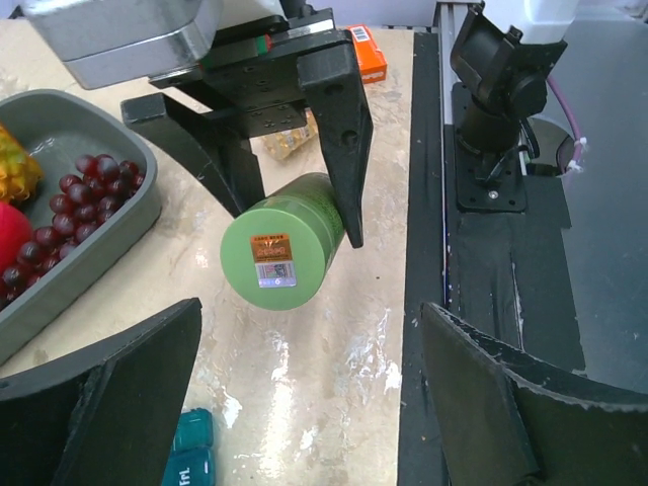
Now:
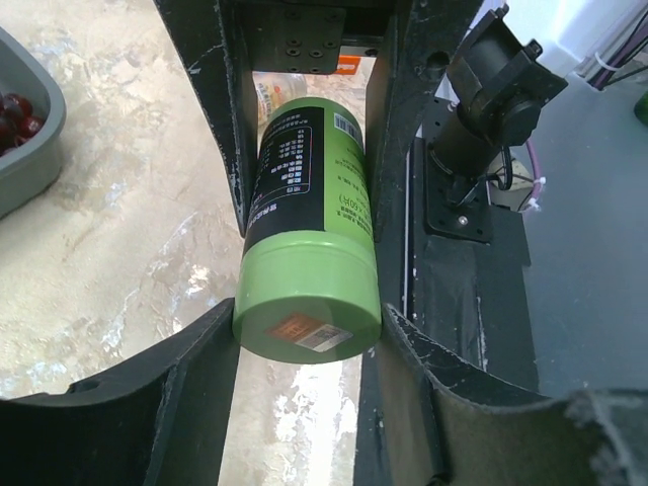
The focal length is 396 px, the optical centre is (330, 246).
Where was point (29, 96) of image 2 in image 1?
[135, 160]
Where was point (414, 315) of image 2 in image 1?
[450, 286]
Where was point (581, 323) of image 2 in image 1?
[631, 277]
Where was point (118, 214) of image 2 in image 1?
[203, 234]
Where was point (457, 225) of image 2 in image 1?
[487, 200]
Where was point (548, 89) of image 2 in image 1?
[547, 57]
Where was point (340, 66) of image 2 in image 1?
[369, 77]
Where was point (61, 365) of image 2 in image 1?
hidden
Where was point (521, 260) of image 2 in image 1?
[560, 223]
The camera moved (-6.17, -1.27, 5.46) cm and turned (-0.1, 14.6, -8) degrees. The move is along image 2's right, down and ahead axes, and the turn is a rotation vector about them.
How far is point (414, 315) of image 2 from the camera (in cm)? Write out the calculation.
In image 1: (450, 286)
Lens distortion: small
Corrected for the turn = (450, 286) rotated by (0.1, -14.6, 8) degrees = (340, 292)
Shift in x = 340 - 414 = -74 px
Pixels from centre = 340 - 330 = 10 px
Depth = (focal length * move right - pixels from centre * move ahead) / shift = (396 * (-6.17) - 10 * 5.46) / (-74) = (-2443.32 - 54.6) / (-74) = -2497.92 / (-74) = 33.8 cm
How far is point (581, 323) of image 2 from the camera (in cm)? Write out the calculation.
In image 1: (631, 277)
Lens distortion: small
Corrected for the turn = (631, 277) rotated by (0.1, -14.6, 8) degrees = (490, 302)
Shift in x = 490 - 581 = -91 px
Pixels from centre = 490 - 330 = 160 px
Depth = (focal length * move right - pixels from centre * move ahead) / shift = (396 * (-6.17) - 160 * 5.46) / (-91) = (-2443.32 - 873.6) / (-91) = -3316.92 / (-91) = 36.4 cm
